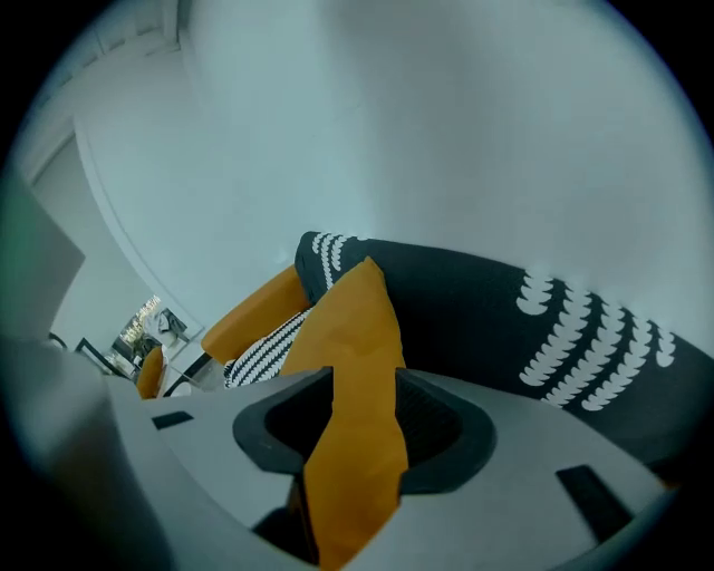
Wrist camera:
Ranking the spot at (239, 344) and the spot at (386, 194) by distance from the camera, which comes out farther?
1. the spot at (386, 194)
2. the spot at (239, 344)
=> 2
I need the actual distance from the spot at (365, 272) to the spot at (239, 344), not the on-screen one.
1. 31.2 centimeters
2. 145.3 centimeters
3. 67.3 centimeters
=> 3
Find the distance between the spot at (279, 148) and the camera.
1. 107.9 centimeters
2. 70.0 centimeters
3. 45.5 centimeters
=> 3
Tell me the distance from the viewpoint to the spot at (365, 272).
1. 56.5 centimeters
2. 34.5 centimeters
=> 2
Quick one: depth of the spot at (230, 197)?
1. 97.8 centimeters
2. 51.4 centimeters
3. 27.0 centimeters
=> 1
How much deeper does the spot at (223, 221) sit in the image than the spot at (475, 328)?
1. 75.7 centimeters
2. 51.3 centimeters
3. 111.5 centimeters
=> 1
